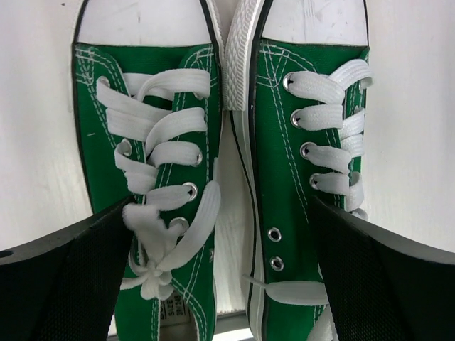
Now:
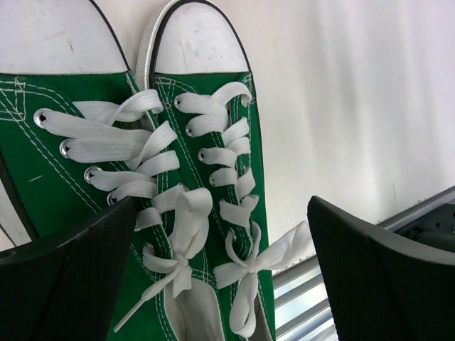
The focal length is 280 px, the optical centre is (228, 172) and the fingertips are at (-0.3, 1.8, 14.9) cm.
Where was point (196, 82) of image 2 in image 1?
[315, 56]
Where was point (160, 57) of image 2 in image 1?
[272, 17]
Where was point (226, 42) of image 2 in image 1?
[354, 5]
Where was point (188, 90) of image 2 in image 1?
[305, 67]
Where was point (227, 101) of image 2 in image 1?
[349, 85]
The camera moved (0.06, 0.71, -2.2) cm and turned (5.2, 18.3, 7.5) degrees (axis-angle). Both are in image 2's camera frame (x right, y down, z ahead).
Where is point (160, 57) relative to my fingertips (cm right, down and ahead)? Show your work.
Same point in image 1: (272, 17)
Lens distortion: too large to triangulate
Estimated depth ~ 16.0 cm
Right of the camera = (x - centre x) * depth / focal length = (160 - 228) * 16.0 / 280 = -3.9 cm
Down from the camera = (y - centre y) * depth / focal length = (57 - 172) * 16.0 / 280 = -6.6 cm
Offset = (right, down, depth) - fingertips = (-3.9, -6.6, 16.0) - (-0.3, 1.8, 14.9) = (-3.6, -8.4, 1.1) cm
Between the fingers? no
